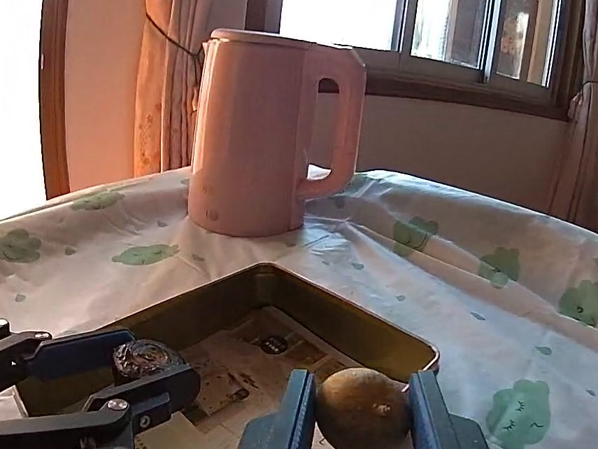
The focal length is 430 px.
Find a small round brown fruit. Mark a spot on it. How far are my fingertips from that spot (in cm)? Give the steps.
Where the fingertips would meet: at (361, 390), depth ≈ 12.9 cm
Small round brown fruit: at (362, 413), depth ≈ 10.6 cm
Ahead = object depth − fingertip depth = 10.6 − 12.9 = -2.3 cm
Right of the fingertips ≈ 0.0 cm
Down from the fingertips ≈ 0.0 cm
Straight-line distance = √(ahead² + right² + down²) = √((-2.3)² + 0.0² + 0.0²) = 2.3 cm
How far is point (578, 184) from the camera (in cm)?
208.9
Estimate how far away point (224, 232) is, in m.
0.443
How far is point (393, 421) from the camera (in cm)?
10.7
